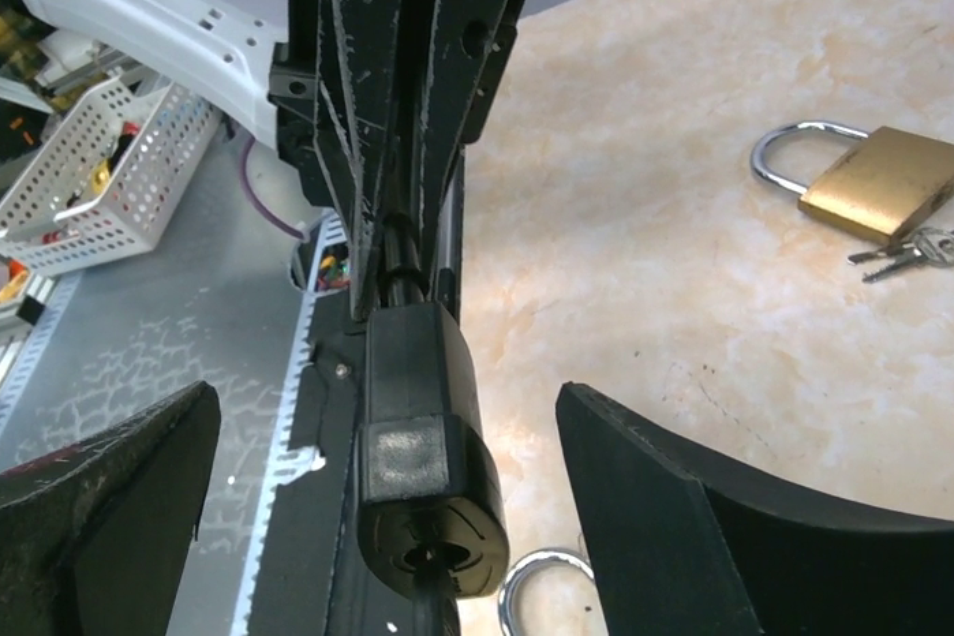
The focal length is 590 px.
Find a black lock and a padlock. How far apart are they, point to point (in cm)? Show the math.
Black lock: pixel (426, 472), depth ≈ 9.9 cm
Padlock: pixel (900, 172), depth ≈ 30.4 cm
Difference across the image ≈ 27.2 cm
Depth difference = 30.4 − 9.9 = 20.5 cm
Distance = √(difference across the image² + depth difference²) = √(27.2² + 20.5²) = 34.1 cm
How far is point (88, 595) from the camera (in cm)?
8.5
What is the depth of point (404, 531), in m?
0.103
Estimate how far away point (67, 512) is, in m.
0.079
